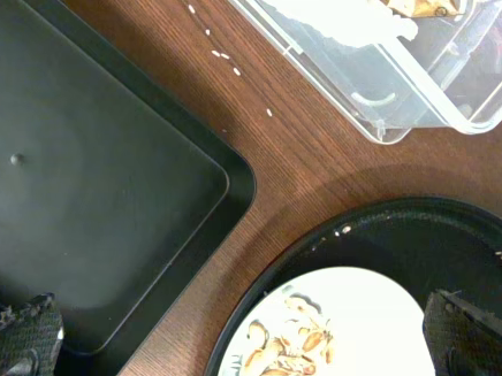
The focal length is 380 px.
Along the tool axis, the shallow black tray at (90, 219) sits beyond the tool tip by 14.9 cm.
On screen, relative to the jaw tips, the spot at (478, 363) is lower.
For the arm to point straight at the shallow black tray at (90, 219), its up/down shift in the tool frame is 6.5 cm down.
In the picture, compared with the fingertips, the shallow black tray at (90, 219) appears higher.
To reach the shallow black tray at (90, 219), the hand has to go left.
